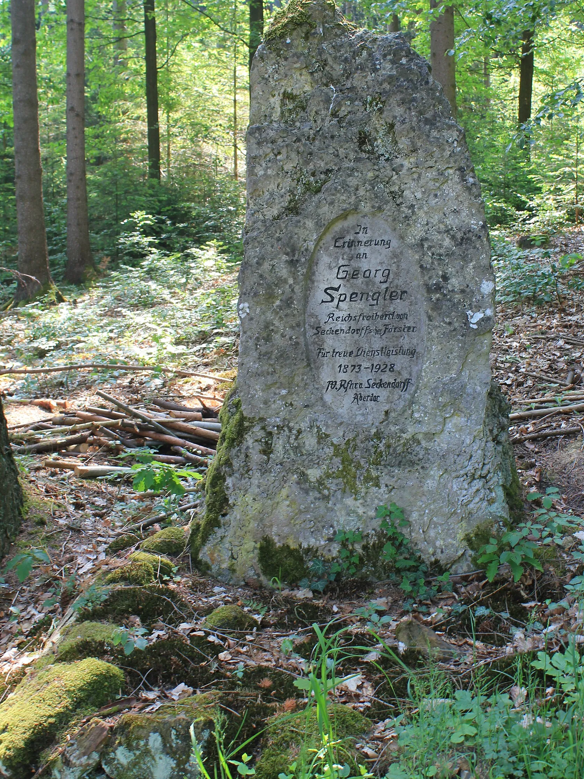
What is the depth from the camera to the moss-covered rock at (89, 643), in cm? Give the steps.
Edges: (55, 659), (115, 625)
Actual size across the view ≈ 31.5 cm
Apparent size = √((115 − 55)² + (659 − 625)²) = 69 px
Focal length ≈ 680 px
Depth = focal length × actual size / apparent size = 680 × 31.5 / 69 = 310.4 cm
